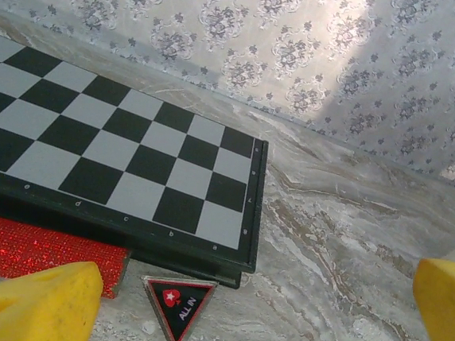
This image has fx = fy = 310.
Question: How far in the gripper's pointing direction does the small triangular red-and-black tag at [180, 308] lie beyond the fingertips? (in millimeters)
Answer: Approximately 114mm.

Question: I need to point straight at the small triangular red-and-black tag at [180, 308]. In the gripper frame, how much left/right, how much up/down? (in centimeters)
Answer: 6.3cm left, then 15.4cm down.

